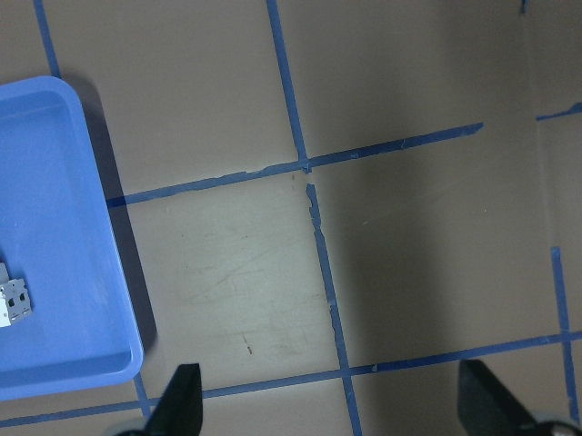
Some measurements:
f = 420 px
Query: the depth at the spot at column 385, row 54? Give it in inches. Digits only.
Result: 16.5
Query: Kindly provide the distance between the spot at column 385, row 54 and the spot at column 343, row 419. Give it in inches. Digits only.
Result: 15.7
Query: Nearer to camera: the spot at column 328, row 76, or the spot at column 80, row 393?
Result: spot at column 328, row 76
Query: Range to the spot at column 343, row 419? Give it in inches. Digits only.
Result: 18.9
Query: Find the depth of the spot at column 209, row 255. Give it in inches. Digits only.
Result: 18.2
